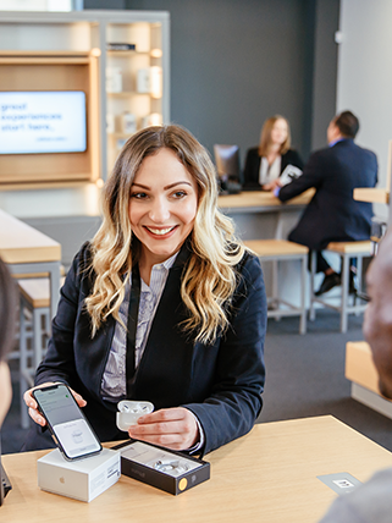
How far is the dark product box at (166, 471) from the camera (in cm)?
129.0
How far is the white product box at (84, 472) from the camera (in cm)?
124.8
